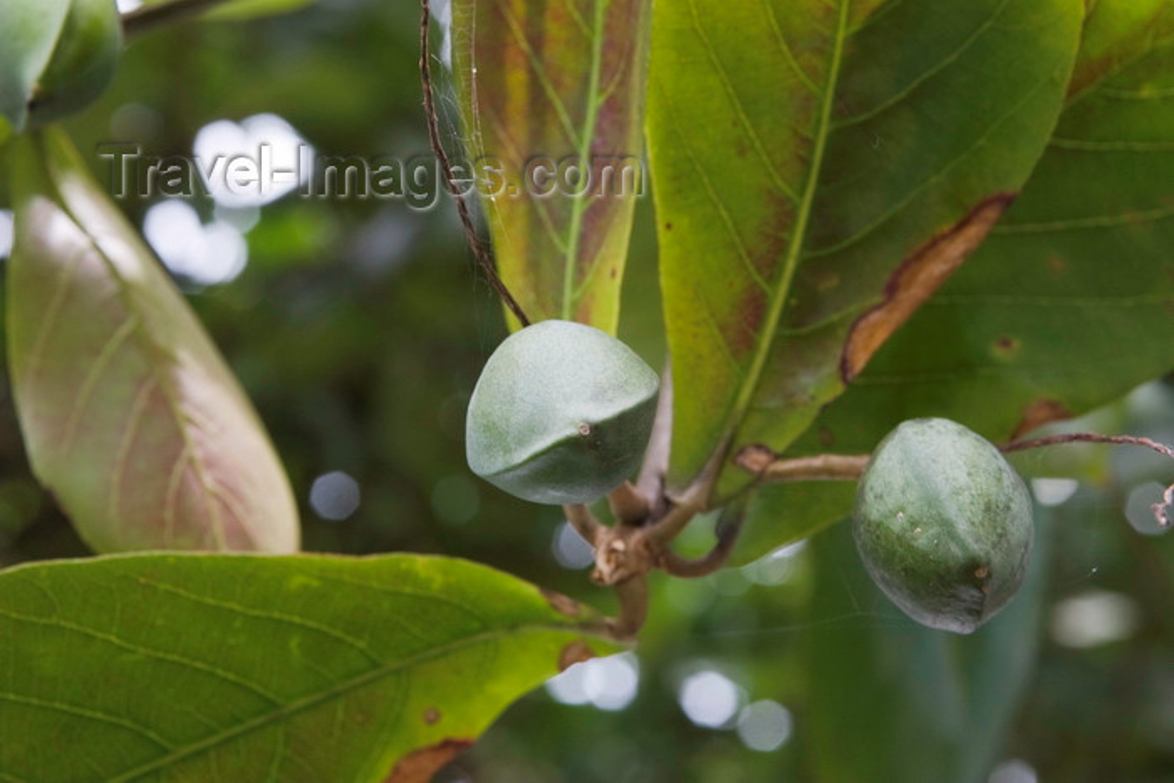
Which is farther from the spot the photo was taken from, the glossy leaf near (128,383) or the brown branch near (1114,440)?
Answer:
glossy leaf
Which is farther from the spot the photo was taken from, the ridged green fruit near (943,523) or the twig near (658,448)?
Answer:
twig
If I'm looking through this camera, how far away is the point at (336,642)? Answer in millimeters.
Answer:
514
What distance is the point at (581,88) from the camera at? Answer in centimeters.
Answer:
51.8
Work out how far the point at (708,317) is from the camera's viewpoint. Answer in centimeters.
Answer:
50.7
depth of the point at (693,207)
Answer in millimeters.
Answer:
499
